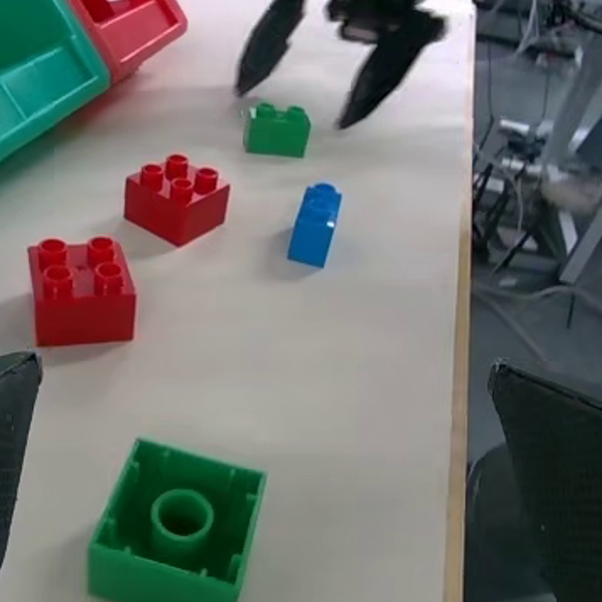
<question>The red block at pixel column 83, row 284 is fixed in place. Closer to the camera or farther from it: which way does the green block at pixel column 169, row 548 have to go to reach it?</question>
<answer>farther</answer>
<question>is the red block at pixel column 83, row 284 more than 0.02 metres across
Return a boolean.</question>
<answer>true</answer>
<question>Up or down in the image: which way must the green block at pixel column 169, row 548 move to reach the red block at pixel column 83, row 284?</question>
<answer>up</answer>
